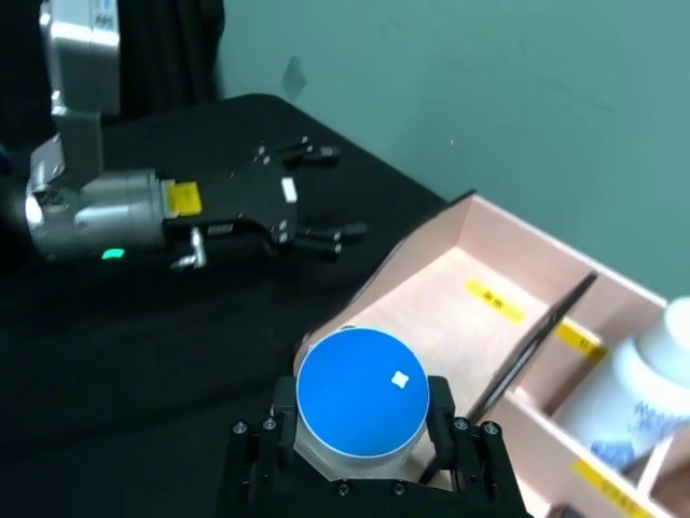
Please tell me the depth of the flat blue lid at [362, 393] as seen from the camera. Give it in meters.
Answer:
0.149 meters
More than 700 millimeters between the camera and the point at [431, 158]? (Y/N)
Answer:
N
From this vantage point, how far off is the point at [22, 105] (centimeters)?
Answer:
78.7 centimeters
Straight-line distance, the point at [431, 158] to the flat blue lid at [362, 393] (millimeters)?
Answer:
484 millimeters
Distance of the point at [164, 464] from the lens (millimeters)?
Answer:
303 millimeters
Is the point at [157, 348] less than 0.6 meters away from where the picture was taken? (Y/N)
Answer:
Y
